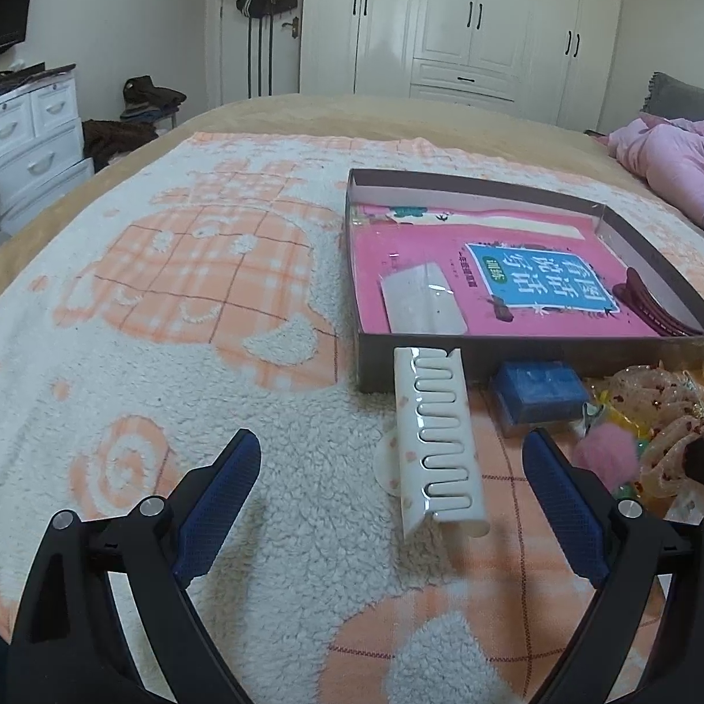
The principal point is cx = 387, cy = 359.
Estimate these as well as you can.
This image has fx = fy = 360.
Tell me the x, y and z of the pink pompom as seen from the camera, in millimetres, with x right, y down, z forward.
(88, 48, 119)
